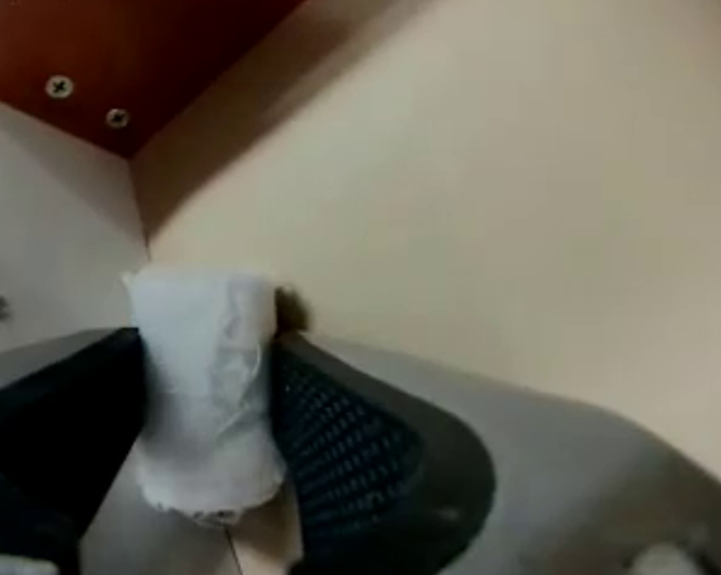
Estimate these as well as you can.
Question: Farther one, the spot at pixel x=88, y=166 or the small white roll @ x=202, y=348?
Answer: spot at pixel x=88, y=166

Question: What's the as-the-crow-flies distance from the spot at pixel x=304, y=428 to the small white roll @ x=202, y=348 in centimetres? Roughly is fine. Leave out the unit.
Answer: 3

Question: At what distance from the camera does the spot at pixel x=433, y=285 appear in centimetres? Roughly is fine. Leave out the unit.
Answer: 11

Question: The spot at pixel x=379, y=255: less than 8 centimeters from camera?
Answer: Nope

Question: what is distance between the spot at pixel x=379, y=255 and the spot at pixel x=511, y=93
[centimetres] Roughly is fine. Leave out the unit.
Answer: 6

